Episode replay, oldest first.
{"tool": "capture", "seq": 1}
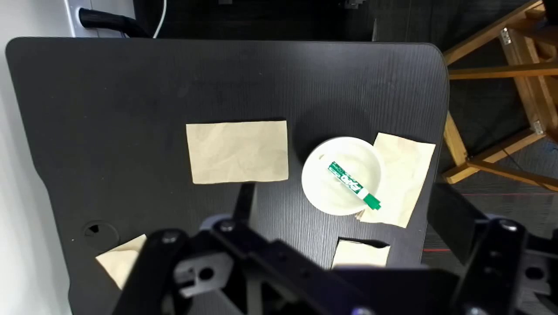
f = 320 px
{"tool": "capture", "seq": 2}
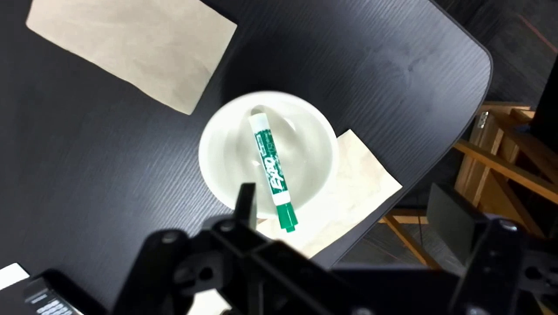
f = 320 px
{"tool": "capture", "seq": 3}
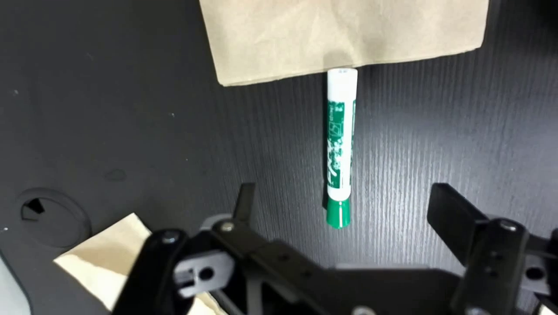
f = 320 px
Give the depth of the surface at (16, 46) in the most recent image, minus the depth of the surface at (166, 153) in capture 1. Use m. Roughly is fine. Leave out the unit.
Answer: -0.32
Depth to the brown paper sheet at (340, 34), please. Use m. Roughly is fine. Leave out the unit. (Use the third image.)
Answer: 0.19
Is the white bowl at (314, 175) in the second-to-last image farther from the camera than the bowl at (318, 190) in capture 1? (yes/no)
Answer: no
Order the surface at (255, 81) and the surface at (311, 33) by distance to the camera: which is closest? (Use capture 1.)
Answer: surface at (255, 81)
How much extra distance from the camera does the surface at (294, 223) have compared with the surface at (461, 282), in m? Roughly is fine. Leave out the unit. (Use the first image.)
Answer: 0.51
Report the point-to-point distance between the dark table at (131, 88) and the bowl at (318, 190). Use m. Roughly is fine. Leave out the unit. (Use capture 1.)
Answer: 0.34
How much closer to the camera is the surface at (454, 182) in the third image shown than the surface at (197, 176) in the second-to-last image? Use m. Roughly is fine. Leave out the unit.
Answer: 0.14
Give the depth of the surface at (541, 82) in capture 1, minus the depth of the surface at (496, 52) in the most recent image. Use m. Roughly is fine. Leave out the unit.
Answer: 1.16
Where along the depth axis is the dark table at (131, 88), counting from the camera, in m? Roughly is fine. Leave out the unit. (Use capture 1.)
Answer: 0.50
